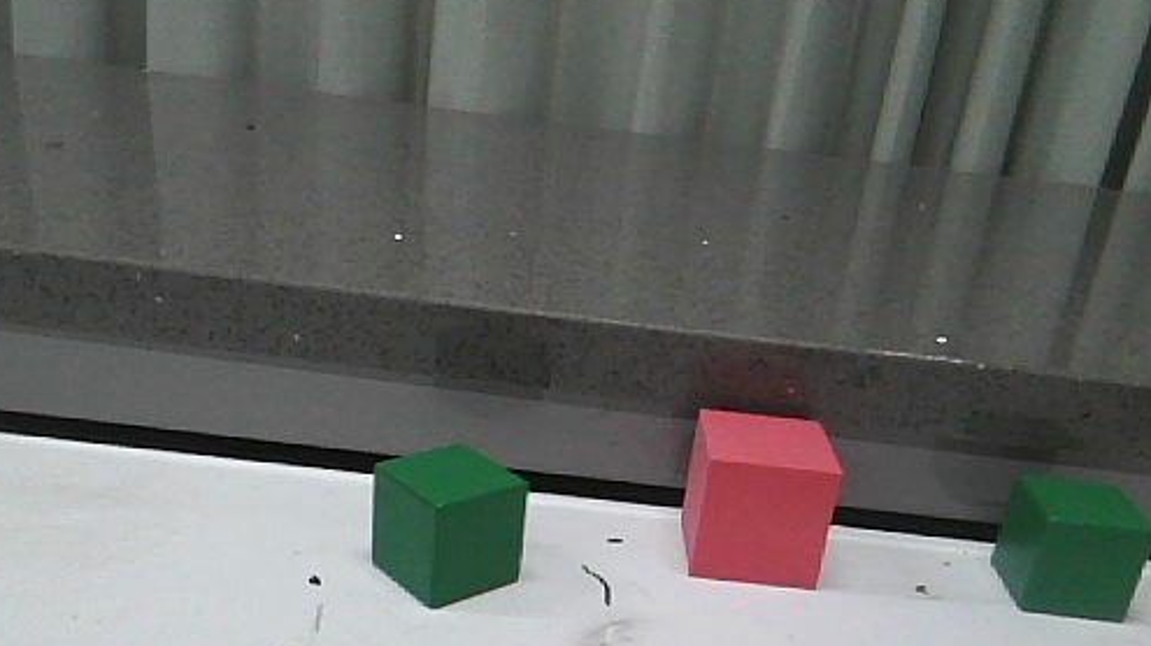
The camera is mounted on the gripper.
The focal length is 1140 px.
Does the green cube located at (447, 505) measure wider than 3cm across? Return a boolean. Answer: true
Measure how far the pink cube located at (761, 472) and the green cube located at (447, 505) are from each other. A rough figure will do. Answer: Estimated: 14cm.
